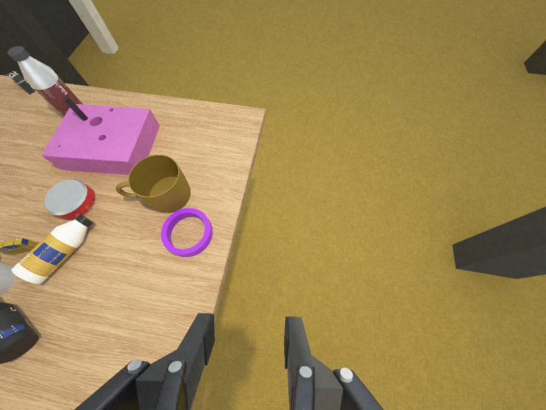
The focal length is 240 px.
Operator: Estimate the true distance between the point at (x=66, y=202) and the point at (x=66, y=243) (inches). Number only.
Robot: 3.7
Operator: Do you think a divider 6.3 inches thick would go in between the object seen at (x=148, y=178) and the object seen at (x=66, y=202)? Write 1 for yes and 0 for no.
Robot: 0
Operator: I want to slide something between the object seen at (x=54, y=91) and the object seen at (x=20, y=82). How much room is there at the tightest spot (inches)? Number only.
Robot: 5.8
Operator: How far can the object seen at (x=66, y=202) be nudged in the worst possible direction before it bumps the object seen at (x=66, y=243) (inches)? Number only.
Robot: 0.6
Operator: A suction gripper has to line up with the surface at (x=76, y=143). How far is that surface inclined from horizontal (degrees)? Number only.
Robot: 0
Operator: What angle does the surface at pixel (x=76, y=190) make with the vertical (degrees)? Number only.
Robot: 90
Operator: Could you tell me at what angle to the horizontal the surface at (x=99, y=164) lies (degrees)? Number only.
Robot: 90
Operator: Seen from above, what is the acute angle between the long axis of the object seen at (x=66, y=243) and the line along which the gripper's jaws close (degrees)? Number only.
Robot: 60
